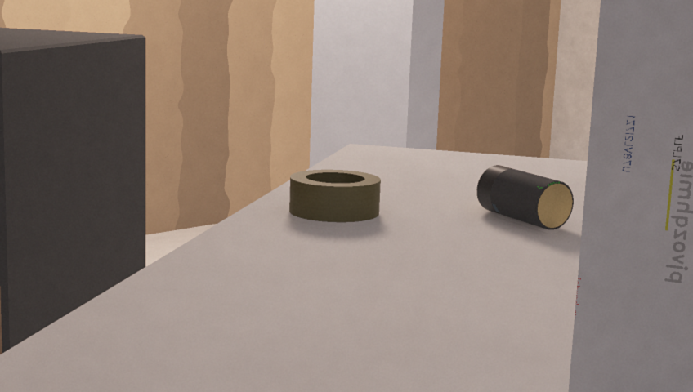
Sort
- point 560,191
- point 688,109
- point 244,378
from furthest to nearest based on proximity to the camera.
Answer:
point 560,191 → point 244,378 → point 688,109

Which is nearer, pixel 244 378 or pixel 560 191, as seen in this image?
pixel 244 378

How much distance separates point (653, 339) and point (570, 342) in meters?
0.089

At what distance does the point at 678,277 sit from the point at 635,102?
0.161 feet

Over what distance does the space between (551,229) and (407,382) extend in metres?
0.238

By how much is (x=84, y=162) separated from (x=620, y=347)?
1354mm

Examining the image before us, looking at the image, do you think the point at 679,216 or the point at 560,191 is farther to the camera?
the point at 560,191

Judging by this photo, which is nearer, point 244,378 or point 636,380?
point 636,380

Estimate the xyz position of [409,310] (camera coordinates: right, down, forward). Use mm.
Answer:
(24, 44, 415)

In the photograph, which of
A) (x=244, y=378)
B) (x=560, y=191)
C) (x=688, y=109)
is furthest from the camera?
(x=560, y=191)

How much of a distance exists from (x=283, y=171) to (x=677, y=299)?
3522 millimetres

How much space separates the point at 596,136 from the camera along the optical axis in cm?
29.4

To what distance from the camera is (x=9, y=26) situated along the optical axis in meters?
3.011

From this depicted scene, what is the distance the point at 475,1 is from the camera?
171.07 inches

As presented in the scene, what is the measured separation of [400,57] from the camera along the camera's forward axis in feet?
7.480

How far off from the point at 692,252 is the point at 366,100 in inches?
80.22

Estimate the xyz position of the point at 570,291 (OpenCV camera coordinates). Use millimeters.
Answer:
(93, 40, 449)

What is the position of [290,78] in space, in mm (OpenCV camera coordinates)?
(-195, -409, 3748)

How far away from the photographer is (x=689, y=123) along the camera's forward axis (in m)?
0.284

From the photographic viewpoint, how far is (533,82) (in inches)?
185.07

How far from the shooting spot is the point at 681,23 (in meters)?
0.281

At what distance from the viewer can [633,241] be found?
29.5 centimetres

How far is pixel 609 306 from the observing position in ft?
0.986
